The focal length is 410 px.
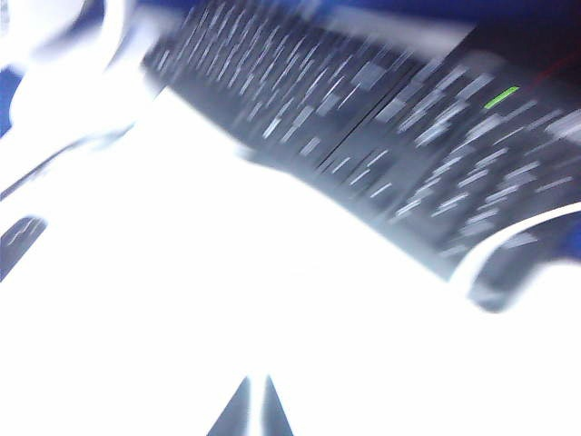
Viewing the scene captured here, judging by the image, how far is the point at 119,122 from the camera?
46.4cm

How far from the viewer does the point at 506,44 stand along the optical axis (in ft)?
1.029

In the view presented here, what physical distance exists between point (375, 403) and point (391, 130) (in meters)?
0.182

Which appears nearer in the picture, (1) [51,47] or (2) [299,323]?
(2) [299,323]

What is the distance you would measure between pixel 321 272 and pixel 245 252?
0.065m

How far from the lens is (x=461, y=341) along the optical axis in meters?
0.248

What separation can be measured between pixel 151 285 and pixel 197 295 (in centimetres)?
4.4

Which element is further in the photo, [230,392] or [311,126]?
[311,126]

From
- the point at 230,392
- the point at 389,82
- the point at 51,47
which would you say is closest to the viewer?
the point at 230,392

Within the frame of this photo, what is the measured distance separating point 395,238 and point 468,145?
0.077 m

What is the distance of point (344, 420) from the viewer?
0.243 m

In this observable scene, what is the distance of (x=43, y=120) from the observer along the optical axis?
50.4cm

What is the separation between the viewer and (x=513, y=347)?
9.41 inches

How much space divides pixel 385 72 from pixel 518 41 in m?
0.099

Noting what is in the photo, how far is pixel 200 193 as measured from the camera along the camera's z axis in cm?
36.9

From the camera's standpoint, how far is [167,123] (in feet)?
1.420

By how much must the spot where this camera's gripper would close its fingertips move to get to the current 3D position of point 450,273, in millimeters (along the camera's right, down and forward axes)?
(99, -4, 144)

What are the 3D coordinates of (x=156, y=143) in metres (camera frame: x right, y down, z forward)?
(-0.142, -0.075, 0.422)

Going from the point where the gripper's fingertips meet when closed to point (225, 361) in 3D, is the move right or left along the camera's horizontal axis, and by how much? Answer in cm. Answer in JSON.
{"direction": "left", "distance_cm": 3.9}

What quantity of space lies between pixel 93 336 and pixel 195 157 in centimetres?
17.8

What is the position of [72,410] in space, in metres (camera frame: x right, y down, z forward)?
(-0.159, 0.137, 0.294)

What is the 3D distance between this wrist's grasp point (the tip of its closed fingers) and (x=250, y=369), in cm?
19.1

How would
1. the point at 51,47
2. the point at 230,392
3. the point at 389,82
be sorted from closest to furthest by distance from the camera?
1. the point at 230,392
2. the point at 389,82
3. the point at 51,47

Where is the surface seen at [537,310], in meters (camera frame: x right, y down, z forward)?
(0.143, 0.055, 0.245)

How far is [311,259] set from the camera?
0.304 m

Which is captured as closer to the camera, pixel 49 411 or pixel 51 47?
pixel 49 411

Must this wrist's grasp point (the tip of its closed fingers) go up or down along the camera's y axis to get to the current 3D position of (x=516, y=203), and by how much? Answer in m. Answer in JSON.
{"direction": "up", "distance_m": 0.045}
